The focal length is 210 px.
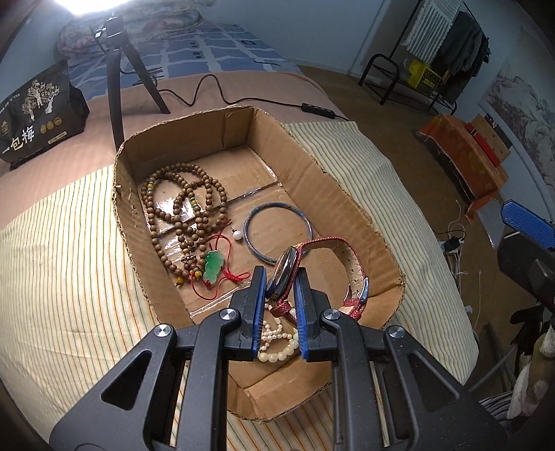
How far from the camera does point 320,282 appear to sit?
19.3cm

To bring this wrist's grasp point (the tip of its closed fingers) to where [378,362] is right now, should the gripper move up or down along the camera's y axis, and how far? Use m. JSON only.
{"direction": "down", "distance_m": 0.019}

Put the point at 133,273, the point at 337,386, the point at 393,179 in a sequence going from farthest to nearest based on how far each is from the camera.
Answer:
1. the point at 393,179
2. the point at 133,273
3. the point at 337,386

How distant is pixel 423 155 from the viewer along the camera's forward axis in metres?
1.124

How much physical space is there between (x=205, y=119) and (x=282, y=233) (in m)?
0.148

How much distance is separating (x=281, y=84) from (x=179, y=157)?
324 millimetres

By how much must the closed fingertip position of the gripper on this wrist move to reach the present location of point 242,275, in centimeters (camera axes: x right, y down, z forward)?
(-3.1, 1.5, 5.1)

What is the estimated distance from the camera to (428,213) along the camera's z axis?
820 mm

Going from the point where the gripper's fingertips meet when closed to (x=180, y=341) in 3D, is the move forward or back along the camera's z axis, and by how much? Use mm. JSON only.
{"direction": "back", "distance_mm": 66}

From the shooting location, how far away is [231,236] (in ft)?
0.652

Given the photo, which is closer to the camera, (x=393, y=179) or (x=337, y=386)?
(x=337, y=386)

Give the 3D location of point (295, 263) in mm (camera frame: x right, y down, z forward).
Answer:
(9, 23, 108)

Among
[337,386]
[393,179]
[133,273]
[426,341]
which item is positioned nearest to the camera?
[337,386]

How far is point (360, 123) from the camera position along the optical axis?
1.063 meters

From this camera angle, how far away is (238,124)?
0.233 m

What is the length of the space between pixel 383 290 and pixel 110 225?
0.279 m

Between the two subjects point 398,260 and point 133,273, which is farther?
point 398,260

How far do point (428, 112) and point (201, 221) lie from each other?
108.67 inches

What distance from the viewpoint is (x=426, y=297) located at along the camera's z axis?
219 mm

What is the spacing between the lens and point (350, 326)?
0.227 feet

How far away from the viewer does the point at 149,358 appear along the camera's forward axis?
52 mm

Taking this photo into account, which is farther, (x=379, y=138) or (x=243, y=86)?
(x=379, y=138)

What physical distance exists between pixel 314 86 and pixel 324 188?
0.401m

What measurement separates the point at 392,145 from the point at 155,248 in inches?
48.53

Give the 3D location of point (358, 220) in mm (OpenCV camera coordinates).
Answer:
(72, 1, 181)

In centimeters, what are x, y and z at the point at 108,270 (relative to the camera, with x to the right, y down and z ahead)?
(-16.2, 4.9, 15.2)

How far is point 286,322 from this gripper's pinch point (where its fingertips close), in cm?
6.4
